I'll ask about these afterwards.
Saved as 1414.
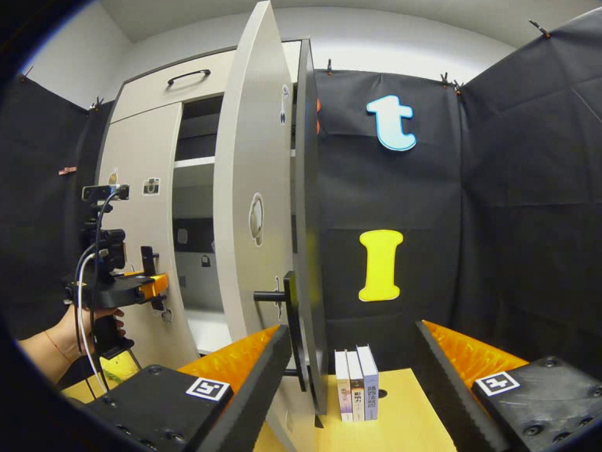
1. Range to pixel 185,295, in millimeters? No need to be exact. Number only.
736
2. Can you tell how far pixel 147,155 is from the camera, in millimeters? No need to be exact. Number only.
403
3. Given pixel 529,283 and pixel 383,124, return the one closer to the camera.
pixel 529,283
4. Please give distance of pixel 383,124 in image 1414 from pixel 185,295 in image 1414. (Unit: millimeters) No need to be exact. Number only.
947
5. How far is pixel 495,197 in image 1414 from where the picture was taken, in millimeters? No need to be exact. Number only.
613
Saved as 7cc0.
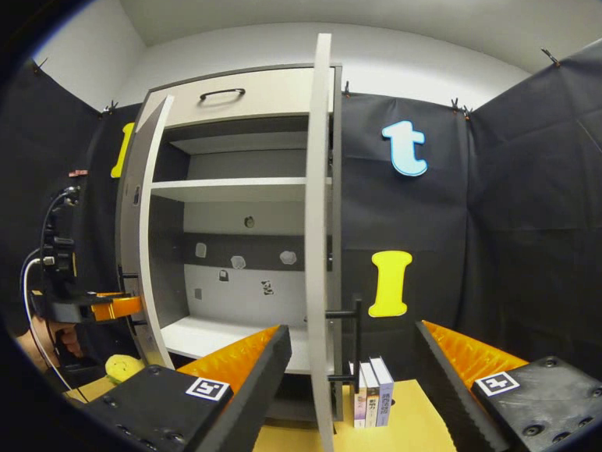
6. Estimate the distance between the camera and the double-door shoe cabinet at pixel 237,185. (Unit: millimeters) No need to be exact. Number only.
490
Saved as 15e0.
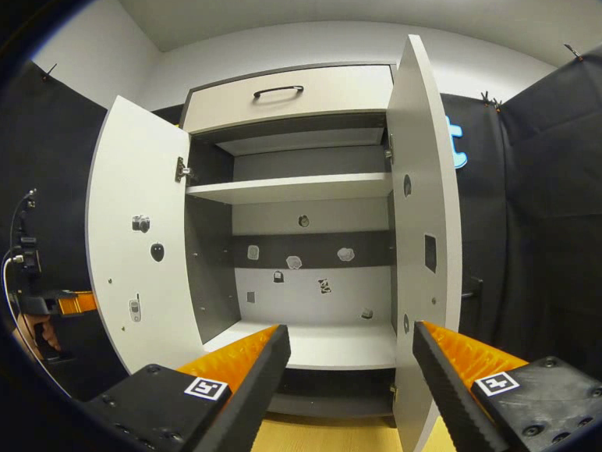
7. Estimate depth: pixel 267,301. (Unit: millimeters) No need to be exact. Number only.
756
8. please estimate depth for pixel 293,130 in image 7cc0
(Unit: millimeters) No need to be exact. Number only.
542
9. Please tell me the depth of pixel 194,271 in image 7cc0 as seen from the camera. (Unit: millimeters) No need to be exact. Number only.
753
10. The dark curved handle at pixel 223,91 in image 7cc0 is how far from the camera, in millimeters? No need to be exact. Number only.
449
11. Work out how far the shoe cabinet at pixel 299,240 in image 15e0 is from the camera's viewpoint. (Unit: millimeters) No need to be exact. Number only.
741
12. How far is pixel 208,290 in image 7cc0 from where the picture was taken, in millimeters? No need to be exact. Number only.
750
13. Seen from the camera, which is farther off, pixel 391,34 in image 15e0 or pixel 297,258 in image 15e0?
pixel 391,34 in image 15e0
